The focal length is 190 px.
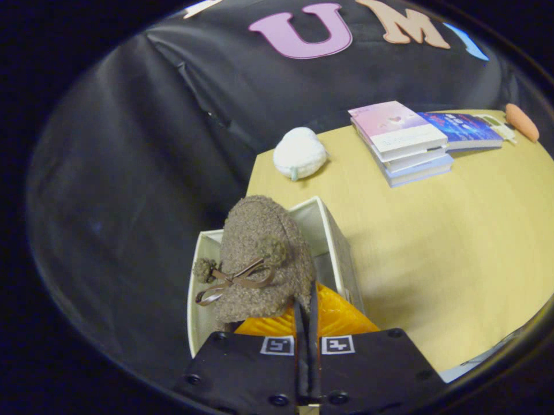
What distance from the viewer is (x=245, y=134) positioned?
80.0 centimetres

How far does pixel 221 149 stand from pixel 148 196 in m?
0.42

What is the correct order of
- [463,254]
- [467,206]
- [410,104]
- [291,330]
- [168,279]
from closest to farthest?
1. [291,330]
2. [463,254]
3. [467,206]
4. [168,279]
5. [410,104]

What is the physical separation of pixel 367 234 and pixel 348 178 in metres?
0.19

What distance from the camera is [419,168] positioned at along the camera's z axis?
0.32m

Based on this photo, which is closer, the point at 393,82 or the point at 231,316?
the point at 231,316

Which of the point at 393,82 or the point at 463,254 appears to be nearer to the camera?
the point at 463,254

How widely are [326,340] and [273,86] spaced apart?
82.0 cm

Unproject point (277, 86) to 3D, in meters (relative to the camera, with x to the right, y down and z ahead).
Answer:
(-0.022, -0.546, 0.600)

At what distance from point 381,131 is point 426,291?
389 millimetres

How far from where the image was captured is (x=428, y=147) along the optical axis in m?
0.28

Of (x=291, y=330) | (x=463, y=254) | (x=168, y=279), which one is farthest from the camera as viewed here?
(x=168, y=279)

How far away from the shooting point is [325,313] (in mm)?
94

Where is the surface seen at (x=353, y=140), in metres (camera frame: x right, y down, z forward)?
(0.244, -0.258, 0.556)

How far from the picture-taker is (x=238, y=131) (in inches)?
30.89

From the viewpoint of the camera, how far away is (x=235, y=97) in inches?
25.56

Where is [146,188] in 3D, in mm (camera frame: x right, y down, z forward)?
(-384, -67, 452)

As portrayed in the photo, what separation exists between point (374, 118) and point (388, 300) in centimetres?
48.7

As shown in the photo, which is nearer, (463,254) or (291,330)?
(291,330)

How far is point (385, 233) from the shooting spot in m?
0.31

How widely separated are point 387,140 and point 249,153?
0.65 metres

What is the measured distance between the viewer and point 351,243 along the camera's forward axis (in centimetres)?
32.8

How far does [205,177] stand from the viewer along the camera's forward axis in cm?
69.0
